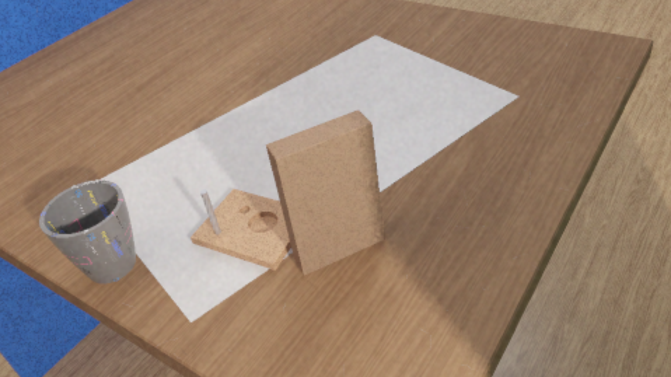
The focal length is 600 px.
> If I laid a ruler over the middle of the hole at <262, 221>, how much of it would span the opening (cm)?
Roughly 3.2 cm
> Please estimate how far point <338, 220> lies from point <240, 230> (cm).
Roughly 12.2 cm
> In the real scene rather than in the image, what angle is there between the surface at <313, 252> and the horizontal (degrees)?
Roughly 90 deg
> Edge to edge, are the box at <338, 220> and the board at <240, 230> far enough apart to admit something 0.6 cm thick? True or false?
True
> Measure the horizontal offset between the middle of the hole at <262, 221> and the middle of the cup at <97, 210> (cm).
Roughly 15.9 cm
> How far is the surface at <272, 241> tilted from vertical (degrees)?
Roughly 90 deg
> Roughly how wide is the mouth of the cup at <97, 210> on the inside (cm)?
Roughly 6.9 cm
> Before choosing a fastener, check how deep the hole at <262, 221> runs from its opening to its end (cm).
Roughly 0.8 cm
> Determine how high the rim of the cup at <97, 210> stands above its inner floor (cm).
Roughly 7.8 cm
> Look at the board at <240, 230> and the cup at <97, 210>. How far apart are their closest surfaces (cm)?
Roughly 5.5 cm
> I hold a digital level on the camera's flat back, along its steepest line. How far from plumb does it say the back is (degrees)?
Roughly 41 deg
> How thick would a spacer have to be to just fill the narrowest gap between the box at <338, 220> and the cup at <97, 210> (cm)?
Roughly 15.2 cm
